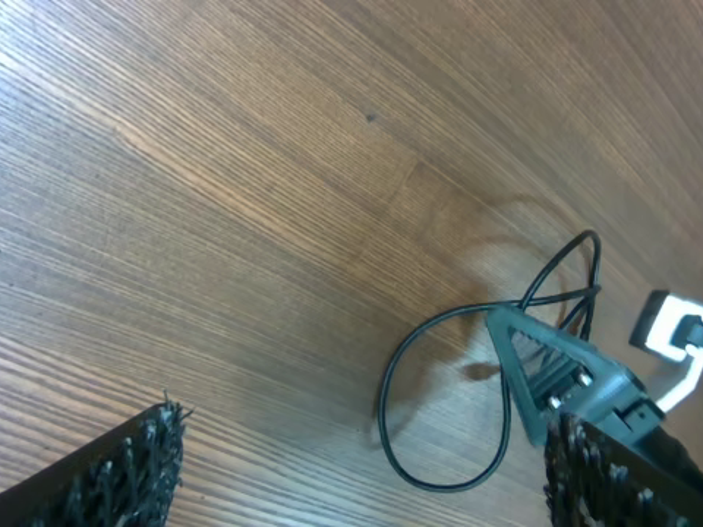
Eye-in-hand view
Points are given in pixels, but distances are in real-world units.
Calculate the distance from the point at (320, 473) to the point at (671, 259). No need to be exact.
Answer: 39 centimeters
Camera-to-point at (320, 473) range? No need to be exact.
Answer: 36 centimeters
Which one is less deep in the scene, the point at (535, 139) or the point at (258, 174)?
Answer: the point at (258, 174)
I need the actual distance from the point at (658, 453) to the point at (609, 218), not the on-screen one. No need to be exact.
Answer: 22 centimeters
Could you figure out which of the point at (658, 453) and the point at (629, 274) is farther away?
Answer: the point at (629, 274)
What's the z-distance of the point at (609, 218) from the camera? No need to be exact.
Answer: 41 centimeters
